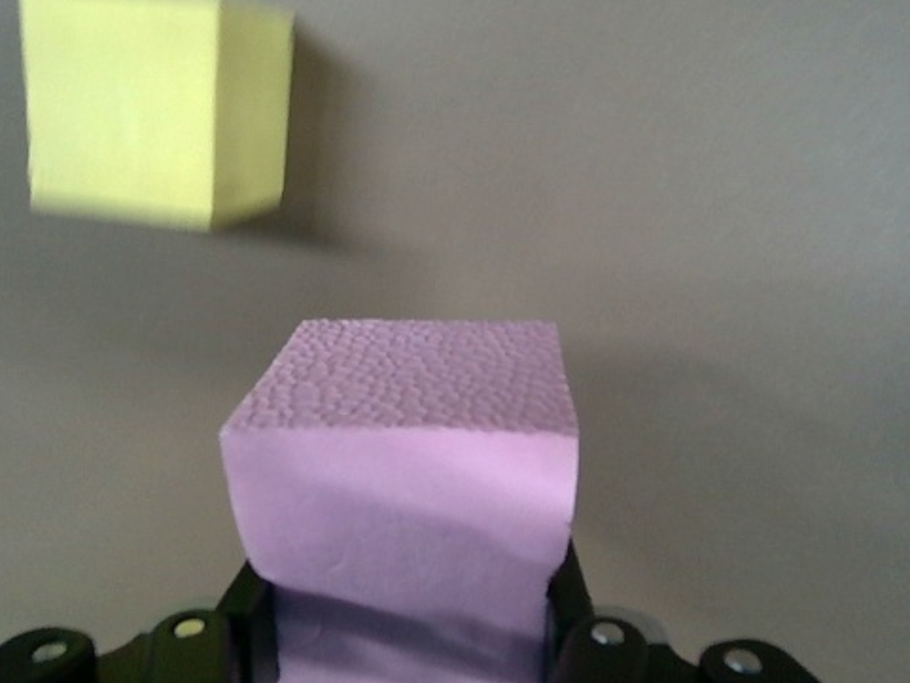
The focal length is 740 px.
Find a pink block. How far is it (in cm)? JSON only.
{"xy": [402, 451], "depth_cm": 12.2}
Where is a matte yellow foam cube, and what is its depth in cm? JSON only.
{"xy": [157, 82], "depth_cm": 20.9}
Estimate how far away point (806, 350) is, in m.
0.263
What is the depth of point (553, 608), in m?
0.128
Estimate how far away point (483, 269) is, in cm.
27.1
